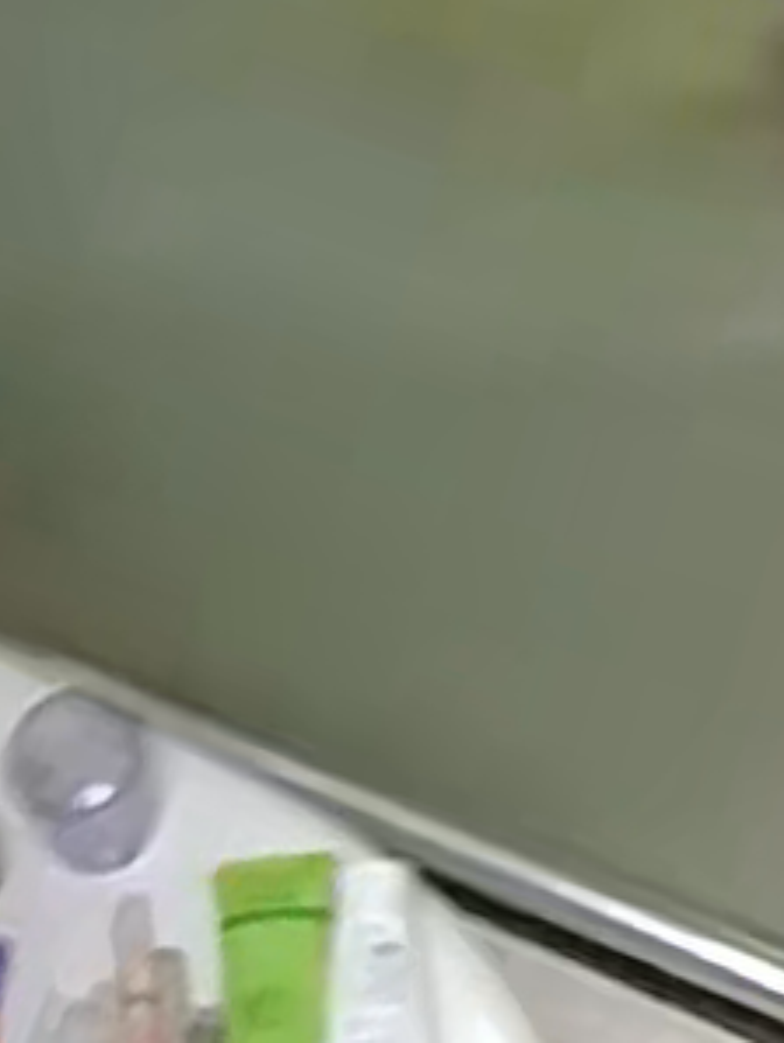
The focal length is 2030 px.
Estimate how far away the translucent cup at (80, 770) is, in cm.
95.3
